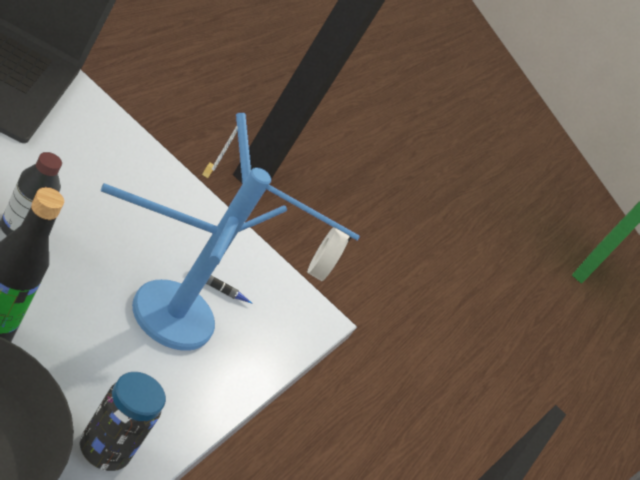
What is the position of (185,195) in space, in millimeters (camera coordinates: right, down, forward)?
(-206, -68, 1597)

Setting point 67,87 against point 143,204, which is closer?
point 143,204

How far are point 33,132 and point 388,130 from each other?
232.3 centimetres

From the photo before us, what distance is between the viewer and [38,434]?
3.802 ft

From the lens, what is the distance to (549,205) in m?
3.934

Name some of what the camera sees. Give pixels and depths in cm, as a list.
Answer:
- marker [226,289]: 147.4 cm

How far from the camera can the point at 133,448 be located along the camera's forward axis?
115.5 cm

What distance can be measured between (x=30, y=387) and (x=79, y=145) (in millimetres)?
488

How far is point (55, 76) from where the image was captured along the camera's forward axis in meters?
1.624

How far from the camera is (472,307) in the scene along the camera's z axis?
3.202m

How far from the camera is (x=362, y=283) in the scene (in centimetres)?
301.0

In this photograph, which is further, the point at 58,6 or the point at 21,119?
the point at 58,6

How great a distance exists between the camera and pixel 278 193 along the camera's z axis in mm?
1242

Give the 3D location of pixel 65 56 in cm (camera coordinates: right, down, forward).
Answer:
(-40.6, -29.3, 166.6)

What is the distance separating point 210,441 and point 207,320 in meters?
0.188

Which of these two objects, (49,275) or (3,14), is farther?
(3,14)

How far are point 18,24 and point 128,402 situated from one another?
791 mm

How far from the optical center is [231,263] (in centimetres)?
153.8
